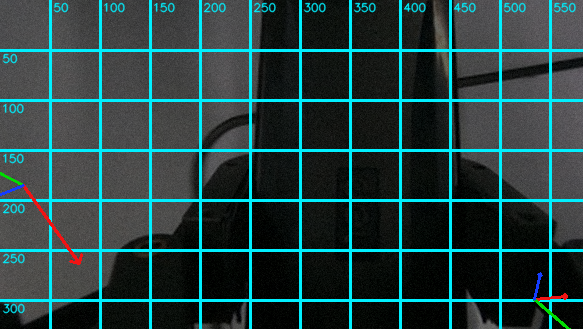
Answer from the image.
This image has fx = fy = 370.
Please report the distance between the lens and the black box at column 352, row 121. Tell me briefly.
0.079 meters, roughly.

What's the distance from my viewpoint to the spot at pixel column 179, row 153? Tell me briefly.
About 0.123 meters.

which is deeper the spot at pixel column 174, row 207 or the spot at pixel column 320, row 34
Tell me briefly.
Probably the spot at pixel column 174, row 207.

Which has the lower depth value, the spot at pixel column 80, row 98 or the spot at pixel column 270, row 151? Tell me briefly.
The spot at pixel column 270, row 151 sits closer.

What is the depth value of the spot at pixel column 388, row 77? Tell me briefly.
Somewhere near 0.080 meters.

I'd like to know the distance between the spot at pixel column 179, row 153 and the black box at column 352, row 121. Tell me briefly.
roughly 0.066 meters

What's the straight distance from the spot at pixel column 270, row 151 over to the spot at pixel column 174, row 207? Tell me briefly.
approx 0.054 meters

